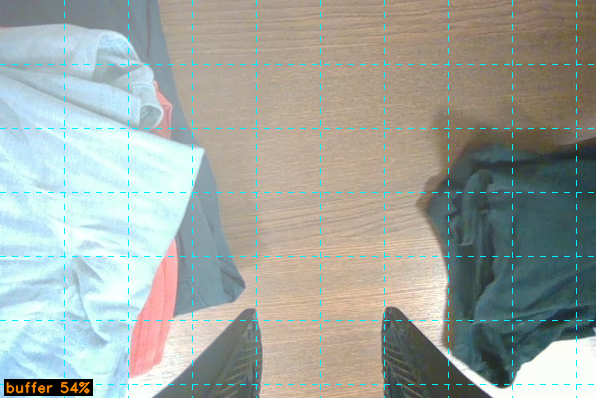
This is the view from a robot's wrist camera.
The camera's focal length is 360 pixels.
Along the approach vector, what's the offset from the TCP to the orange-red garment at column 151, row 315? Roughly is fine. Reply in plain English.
The orange-red garment at column 151, row 315 is 5 inches ahead.
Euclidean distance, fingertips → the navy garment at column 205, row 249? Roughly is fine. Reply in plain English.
Looks like 8 inches.
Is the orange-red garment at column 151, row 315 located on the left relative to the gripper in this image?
Yes.
